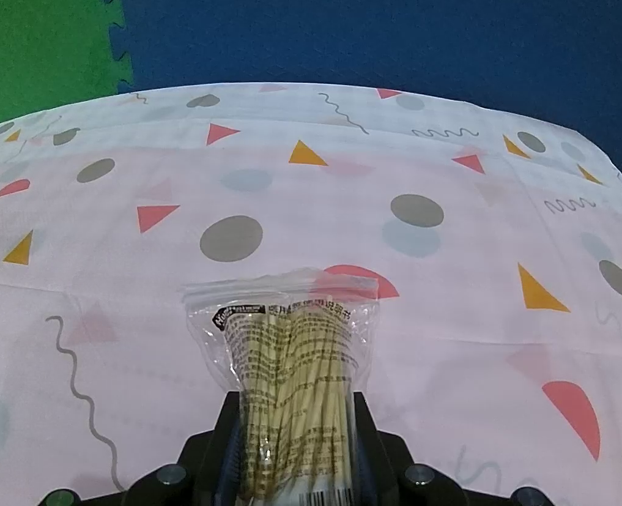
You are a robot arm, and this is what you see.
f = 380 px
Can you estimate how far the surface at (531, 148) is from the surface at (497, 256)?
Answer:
18.7 centimetres
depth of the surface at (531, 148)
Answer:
29.7 centimetres
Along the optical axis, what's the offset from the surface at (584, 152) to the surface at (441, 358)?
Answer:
-18.0 centimetres
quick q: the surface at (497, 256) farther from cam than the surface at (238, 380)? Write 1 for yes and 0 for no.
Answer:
1
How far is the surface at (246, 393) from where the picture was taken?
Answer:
10.3 centimetres
